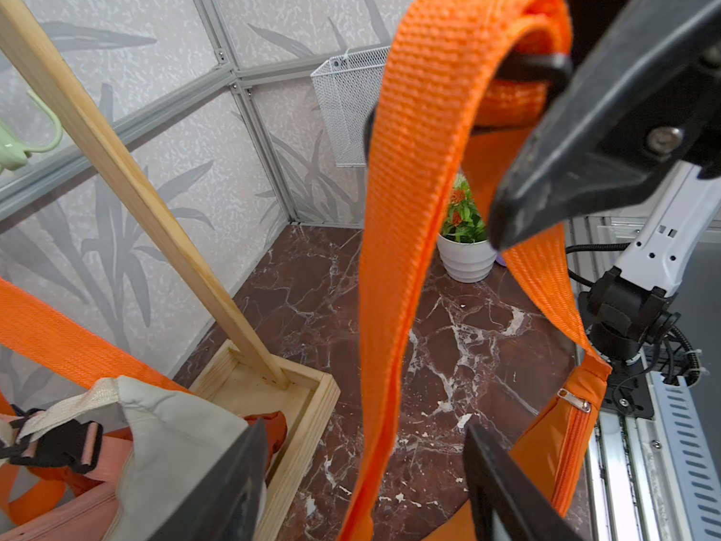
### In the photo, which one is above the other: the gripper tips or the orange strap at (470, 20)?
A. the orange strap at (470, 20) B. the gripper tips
A

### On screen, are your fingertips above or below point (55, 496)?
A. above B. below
A

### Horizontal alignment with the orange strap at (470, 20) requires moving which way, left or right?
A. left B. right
B

